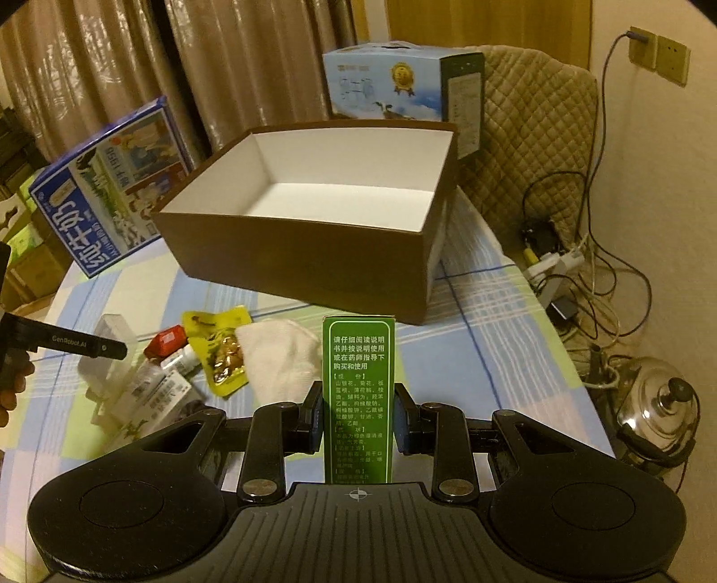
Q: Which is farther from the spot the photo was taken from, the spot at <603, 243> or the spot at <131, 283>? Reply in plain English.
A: I'd go with the spot at <603, 243>.
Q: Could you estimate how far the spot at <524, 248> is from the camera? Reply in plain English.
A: Roughly 782mm.
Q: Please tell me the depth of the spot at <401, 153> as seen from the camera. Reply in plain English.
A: 441mm from the camera.
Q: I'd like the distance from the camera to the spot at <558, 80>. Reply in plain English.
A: It's about 512mm away.
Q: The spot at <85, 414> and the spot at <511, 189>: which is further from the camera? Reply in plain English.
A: The spot at <511, 189>.
